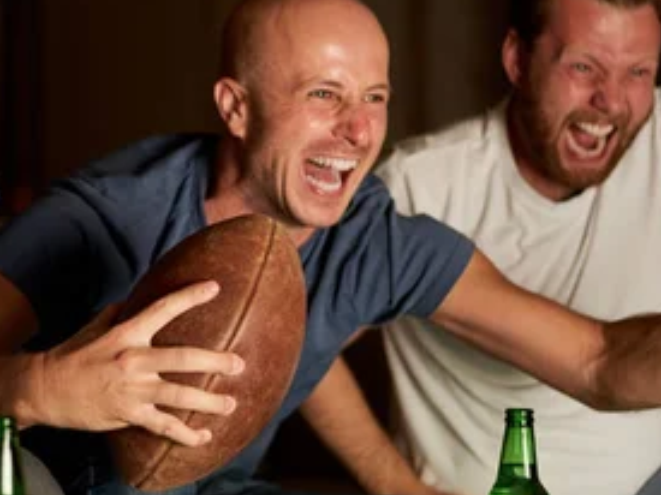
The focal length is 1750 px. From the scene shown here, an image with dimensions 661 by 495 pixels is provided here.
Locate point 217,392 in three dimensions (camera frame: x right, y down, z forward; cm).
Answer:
(-12, 15, 184)

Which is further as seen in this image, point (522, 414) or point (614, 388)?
point (614, 388)

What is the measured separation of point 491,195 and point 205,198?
58cm

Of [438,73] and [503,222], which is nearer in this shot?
[503,222]

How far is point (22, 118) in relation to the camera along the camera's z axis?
6.25m

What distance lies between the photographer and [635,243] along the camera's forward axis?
2761 mm

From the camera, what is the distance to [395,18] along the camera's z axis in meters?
6.07

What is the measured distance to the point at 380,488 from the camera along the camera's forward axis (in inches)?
105

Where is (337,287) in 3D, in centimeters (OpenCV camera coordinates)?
(1, 5, 235)

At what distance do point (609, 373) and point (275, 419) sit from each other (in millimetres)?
455

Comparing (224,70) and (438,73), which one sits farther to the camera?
(438,73)

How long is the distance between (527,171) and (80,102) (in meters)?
3.69

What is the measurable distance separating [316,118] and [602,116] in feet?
1.92

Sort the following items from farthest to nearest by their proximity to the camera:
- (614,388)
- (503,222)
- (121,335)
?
1. (503,222)
2. (614,388)
3. (121,335)

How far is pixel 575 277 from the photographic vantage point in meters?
2.74

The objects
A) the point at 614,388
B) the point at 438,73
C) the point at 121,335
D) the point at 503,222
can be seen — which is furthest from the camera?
the point at 438,73

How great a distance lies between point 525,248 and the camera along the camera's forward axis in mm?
2757

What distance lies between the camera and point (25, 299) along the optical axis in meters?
2.18

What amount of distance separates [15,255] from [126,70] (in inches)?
162

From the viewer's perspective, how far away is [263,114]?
7.80 feet

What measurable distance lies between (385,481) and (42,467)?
33.3 inches

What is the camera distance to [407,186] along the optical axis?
8.92 feet

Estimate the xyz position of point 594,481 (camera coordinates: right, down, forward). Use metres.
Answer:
(0.39, 0.34, 2.62)
